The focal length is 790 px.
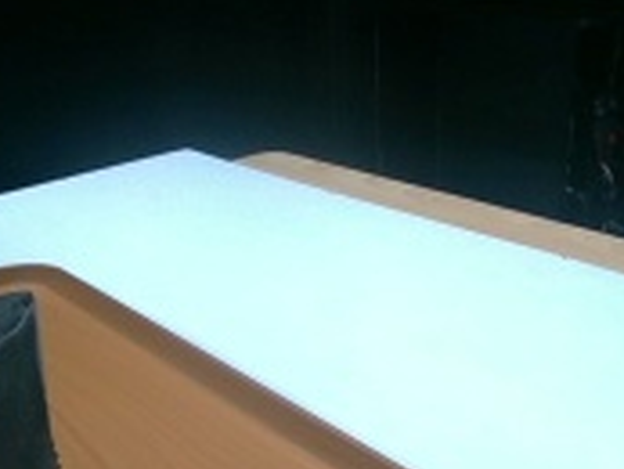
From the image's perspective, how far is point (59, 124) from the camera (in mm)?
1185

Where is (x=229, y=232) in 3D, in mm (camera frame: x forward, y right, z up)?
(532, -56, 1)

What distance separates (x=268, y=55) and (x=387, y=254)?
3.525ft

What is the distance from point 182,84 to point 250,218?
33.44 inches

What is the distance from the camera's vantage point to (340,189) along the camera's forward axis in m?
0.67

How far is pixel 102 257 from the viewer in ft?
1.62

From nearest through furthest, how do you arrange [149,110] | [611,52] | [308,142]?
[149,110] < [308,142] < [611,52]

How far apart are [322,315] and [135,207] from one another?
241 millimetres

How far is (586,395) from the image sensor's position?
325 millimetres

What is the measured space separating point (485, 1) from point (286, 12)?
1.237 ft

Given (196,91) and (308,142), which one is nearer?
(196,91)

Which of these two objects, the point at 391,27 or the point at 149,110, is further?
the point at 391,27

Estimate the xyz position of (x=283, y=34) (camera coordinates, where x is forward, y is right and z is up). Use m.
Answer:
(1.507, -0.055, 0.378)

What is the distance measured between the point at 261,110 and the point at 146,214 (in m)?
0.95

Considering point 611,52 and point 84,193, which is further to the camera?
point 611,52

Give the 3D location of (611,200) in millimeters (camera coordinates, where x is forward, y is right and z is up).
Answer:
(1959, 744, 84)

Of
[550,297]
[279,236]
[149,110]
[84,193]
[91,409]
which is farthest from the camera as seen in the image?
[149,110]

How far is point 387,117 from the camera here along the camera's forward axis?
1690 millimetres

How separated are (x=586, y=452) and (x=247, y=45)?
4.123 feet

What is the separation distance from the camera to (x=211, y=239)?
20.43 inches

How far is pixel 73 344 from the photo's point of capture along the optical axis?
0.38 meters

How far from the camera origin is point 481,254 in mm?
476

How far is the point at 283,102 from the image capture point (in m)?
1.53
